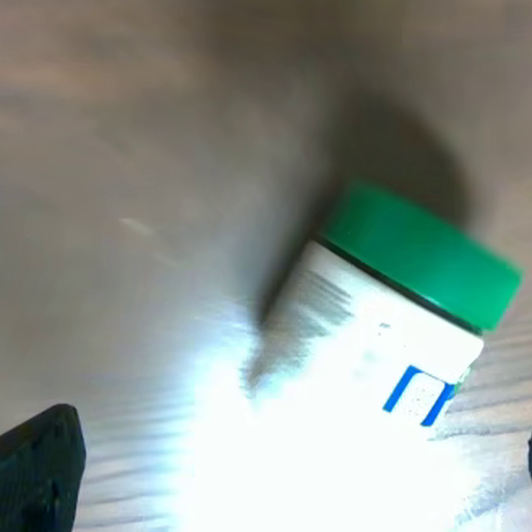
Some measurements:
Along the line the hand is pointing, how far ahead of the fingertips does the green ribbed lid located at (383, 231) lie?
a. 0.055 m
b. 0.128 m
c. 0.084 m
c
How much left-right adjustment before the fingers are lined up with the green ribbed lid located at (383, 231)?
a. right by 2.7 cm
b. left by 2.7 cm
a
